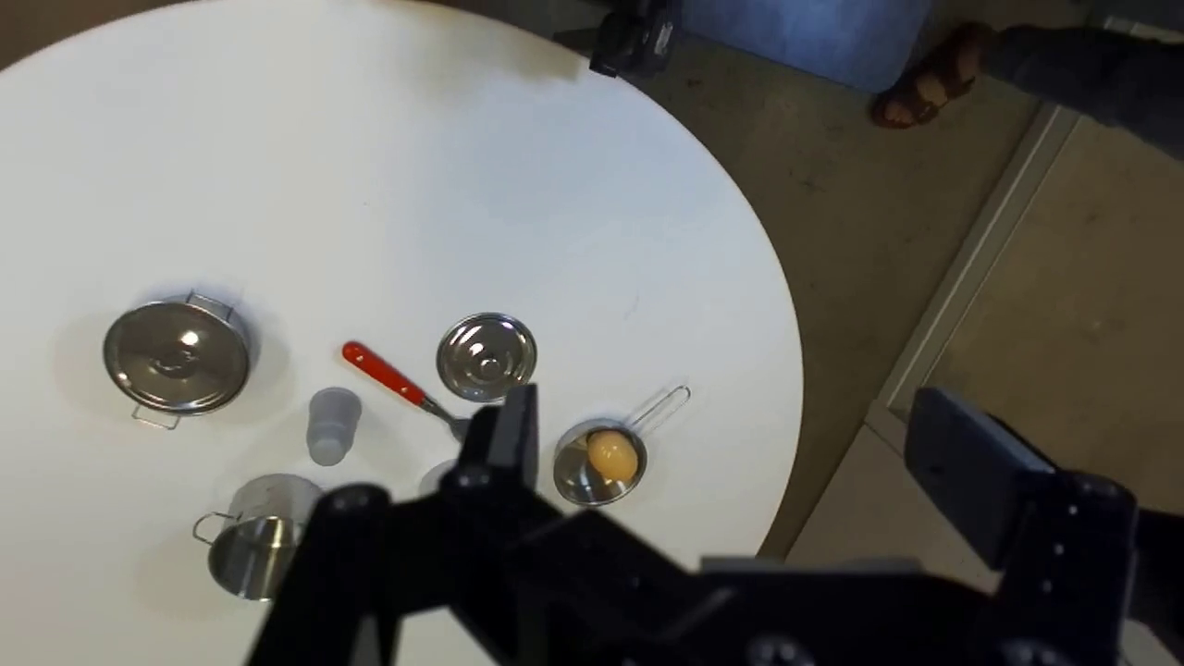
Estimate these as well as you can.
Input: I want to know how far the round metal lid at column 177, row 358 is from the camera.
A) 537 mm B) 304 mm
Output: A
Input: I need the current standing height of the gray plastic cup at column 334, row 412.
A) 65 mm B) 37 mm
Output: A
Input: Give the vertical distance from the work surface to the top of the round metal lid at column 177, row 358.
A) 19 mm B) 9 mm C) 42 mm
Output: C
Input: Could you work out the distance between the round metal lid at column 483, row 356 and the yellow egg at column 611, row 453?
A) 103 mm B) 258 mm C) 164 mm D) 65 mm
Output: C
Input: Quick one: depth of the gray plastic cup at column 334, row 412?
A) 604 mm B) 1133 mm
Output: A
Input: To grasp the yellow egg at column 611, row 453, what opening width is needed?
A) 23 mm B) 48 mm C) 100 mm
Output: B
